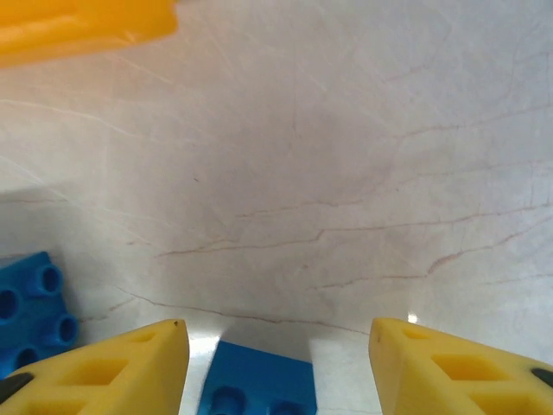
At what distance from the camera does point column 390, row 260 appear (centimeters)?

10.1 cm

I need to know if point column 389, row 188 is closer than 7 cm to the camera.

no

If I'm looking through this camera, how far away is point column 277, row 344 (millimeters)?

107 mm

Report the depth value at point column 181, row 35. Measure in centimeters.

9.2 cm

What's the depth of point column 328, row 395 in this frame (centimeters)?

10.9 cm

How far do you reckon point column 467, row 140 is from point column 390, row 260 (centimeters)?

4.0 cm

